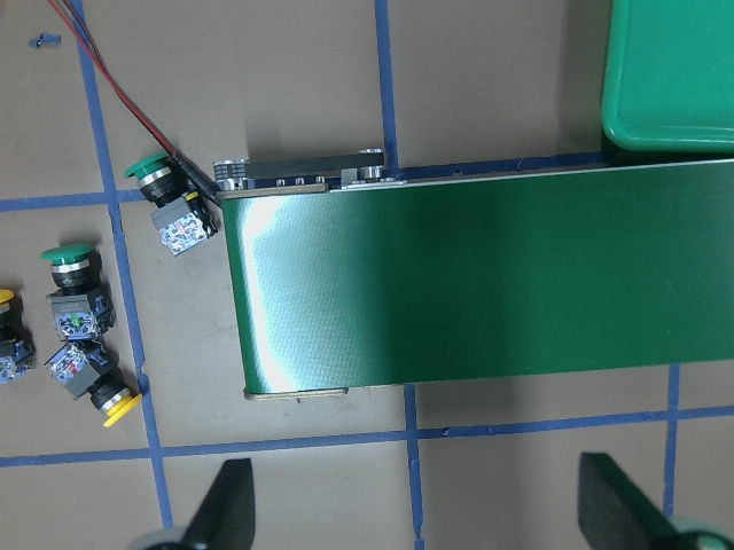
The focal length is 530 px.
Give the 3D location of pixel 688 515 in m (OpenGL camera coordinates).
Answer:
(0.307, -0.229, -0.510)

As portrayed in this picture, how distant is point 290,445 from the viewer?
49.6 centimetres

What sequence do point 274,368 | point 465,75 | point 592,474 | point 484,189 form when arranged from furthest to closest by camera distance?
point 465,75, point 274,368, point 484,189, point 592,474

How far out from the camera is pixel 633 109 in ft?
1.410

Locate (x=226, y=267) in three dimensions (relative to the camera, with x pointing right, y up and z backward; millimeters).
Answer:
(-125, 8, -464)

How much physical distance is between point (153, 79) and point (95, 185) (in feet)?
0.333

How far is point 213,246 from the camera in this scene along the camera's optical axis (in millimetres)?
460

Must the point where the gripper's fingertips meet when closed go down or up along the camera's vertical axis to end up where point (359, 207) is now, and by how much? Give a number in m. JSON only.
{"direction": "up", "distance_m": 0.107}

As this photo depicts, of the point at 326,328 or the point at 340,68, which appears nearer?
the point at 326,328

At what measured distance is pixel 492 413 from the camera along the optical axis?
48.9 cm

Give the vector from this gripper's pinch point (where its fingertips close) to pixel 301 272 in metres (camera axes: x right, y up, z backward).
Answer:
(-0.063, 0.061, -0.228)

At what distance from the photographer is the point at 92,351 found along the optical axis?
462 millimetres

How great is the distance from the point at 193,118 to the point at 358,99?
0.448 feet

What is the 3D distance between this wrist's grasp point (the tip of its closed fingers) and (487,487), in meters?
0.385

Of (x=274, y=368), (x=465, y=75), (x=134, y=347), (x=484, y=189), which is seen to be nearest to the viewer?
(x=484, y=189)

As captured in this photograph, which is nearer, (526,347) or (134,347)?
(526,347)

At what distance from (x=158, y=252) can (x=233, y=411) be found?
159 mm

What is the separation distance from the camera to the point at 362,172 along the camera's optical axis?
1.322 feet

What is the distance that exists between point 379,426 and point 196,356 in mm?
178

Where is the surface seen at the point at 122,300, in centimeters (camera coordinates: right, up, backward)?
(-22.0, -2.1, -47.1)

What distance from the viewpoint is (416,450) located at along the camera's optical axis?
0.497 m

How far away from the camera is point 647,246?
1.267 ft

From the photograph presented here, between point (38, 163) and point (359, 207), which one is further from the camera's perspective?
point (38, 163)

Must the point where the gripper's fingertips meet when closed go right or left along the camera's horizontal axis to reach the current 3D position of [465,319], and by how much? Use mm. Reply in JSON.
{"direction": "right", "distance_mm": 58}

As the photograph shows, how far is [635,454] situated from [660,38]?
364 millimetres

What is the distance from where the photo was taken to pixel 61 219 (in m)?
0.456

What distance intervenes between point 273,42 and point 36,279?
291 mm
